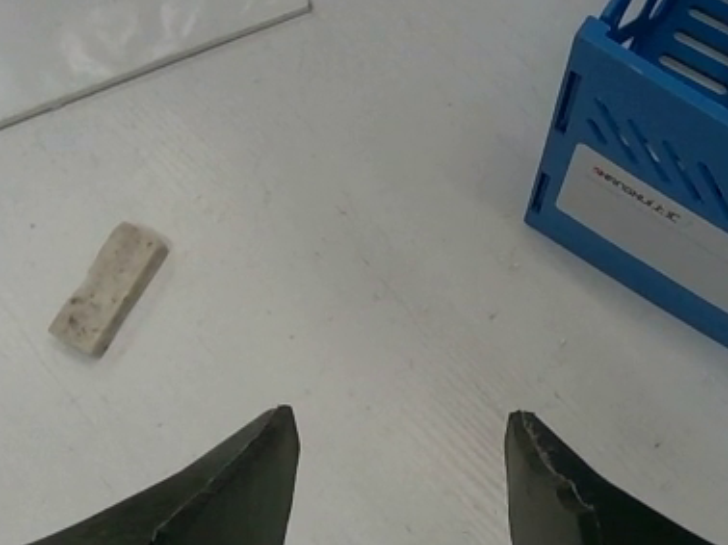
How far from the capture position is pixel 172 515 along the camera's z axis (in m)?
0.092

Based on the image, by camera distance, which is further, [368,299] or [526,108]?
[526,108]

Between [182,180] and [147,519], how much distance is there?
260 mm

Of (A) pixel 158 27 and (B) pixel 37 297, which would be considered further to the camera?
(A) pixel 158 27

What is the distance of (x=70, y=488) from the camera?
297 millimetres

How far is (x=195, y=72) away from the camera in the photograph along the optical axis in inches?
13.92

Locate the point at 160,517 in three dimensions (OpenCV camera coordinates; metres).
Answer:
(-0.025, 0.030, 0.091)

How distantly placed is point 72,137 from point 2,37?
0.061m

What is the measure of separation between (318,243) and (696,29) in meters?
0.192

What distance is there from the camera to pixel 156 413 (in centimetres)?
30.4

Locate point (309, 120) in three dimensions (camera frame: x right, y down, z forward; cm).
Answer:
(-2.3, -6.6, 34.0)

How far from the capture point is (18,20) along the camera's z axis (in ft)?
1.205

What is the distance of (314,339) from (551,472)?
0.207 m

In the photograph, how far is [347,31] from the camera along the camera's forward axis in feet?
1.159

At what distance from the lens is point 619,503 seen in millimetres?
93

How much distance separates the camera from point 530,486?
0.114m

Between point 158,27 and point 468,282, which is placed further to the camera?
point 158,27
